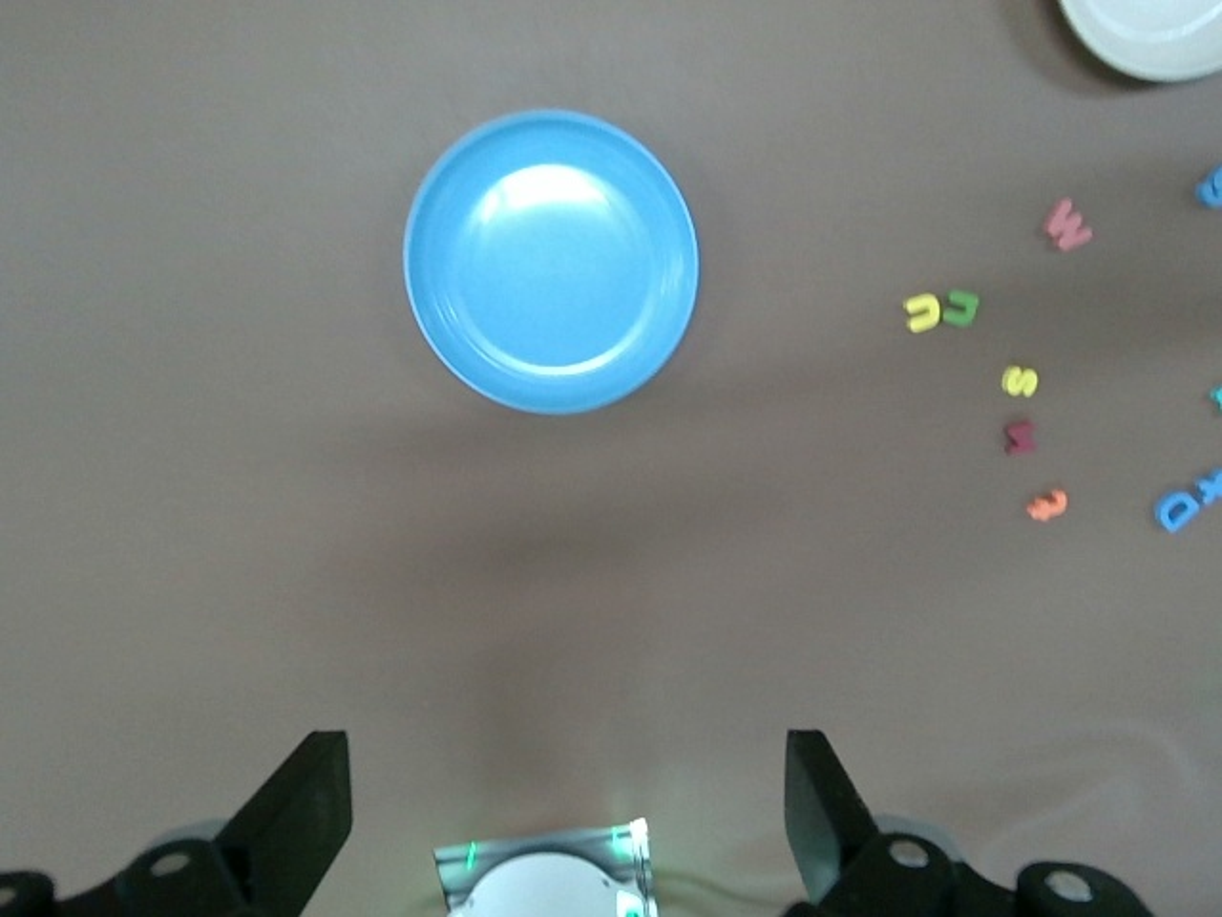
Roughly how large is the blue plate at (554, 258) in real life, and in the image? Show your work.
True size ~ 19.8 cm
Opposite edges: (551, 111), (551, 413)
Size in pixels = 413 - 111 = 302 px
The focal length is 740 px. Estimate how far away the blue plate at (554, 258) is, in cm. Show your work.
Depth = focal length * true size / size in pixels = 740 * 19.8 / 302 = 48.5 cm
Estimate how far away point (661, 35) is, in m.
0.48
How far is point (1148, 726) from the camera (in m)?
0.69
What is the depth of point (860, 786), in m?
0.68
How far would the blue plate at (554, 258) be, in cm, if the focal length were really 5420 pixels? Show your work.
Depth = focal length * true size / size in pixels = 5420 * 19.8 / 302 = 355.4 cm
